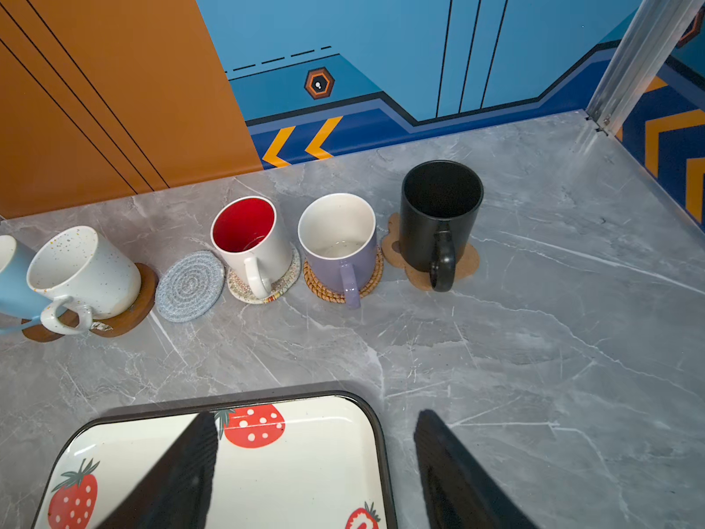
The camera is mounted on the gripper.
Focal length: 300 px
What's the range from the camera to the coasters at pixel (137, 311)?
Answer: about 38.7 cm
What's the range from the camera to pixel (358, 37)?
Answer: about 41.0 cm
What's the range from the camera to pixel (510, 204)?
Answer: about 43.3 cm
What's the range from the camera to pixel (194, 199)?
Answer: about 50.9 cm
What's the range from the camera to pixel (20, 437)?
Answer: about 32.4 cm
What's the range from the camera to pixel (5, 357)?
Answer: about 38.2 cm
